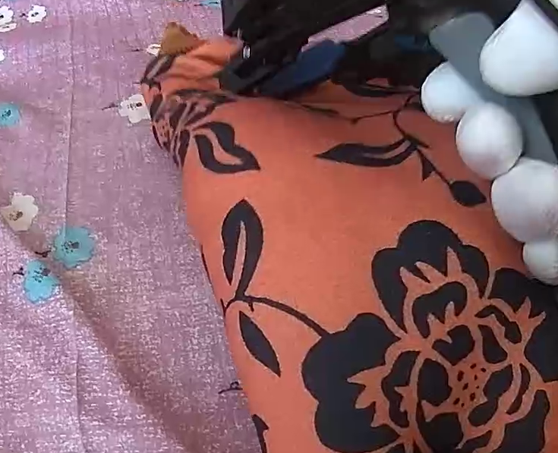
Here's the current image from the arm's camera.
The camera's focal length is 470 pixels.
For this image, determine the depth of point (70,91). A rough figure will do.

26 cm.

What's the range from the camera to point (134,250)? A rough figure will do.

19 cm.

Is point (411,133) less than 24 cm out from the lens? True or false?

True.

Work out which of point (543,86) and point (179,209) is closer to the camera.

Point (543,86).

